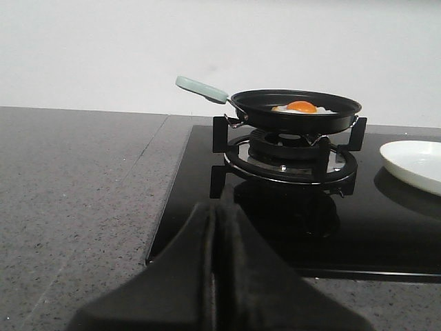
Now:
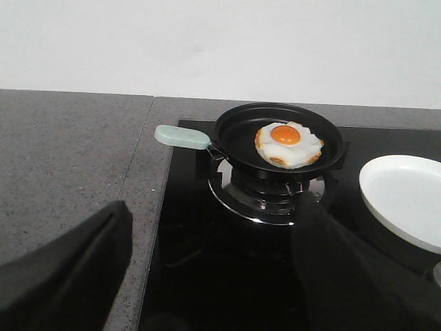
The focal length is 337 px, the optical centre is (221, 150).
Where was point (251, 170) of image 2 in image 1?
[270, 119]
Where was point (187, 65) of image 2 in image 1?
hidden
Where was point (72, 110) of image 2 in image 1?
[90, 120]
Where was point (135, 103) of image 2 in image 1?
[150, 117]
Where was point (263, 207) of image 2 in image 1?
[283, 170]
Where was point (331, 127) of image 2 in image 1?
[344, 100]
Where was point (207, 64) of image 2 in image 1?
[220, 82]
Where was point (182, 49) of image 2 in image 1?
[198, 68]
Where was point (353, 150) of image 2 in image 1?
[369, 146]
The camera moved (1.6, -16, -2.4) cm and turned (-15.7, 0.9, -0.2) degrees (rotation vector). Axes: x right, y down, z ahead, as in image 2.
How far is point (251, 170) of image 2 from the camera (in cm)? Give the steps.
Match in image 1: (270, 119)
Lens distortion: small
With the camera's turn undone = (270, 119) rotated by (15.7, -0.9, 0.2) degrees = (268, 21)
Parallax in y = 21 − 170 = -149 px
Pixels from centre = 21 − 150 = -129 px
Depth = (focal length × move down − pixels from centre × move ahead) / parallax = (337 × (-16) − (-129) × (-2.4)) / (-149) = (-5392 − 309.6) / (-149) = -5701.6 / (-149) = 38.3 cm
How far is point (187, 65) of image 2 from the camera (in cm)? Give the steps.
Match in image 1: hidden, so can't triangulate
Depth ≈ 67.3 cm
